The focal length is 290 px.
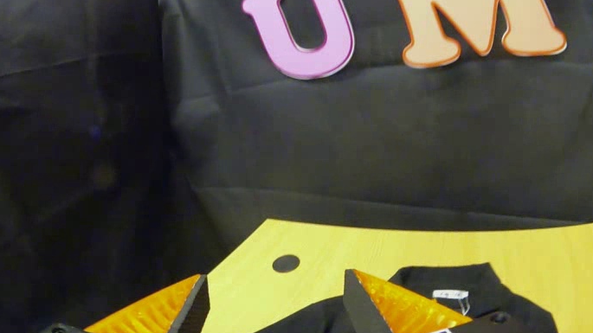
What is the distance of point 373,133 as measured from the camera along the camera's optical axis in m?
0.615

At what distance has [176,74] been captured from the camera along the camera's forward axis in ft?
2.811

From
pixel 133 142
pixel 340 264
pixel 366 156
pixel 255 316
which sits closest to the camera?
pixel 255 316

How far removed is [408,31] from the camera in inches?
18.80

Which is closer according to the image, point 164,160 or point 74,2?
point 74,2

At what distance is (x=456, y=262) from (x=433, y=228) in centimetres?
23.7

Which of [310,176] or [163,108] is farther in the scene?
[163,108]

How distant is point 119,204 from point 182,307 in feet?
2.718

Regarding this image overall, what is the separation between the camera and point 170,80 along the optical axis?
2.859 feet

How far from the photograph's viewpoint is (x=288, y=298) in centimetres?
38.0

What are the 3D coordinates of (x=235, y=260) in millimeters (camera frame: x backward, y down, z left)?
(-488, 195, 108)

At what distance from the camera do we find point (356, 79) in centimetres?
58.9

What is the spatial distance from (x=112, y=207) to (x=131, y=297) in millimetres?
365

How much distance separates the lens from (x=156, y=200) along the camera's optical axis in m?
0.908

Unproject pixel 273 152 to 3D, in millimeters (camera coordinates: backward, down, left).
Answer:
(-791, -45, 61)

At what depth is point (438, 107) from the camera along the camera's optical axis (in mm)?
510

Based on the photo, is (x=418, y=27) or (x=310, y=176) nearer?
(x=418, y=27)

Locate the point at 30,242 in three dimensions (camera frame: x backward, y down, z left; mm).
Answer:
(-460, 216, 675)

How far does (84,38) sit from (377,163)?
90.0 centimetres

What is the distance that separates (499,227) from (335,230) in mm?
367

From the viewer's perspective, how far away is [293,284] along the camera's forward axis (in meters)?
0.413

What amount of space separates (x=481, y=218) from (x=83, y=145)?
40.51 inches

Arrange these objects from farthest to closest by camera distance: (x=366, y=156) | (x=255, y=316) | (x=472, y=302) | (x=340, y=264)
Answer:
(x=366, y=156) → (x=340, y=264) → (x=255, y=316) → (x=472, y=302)
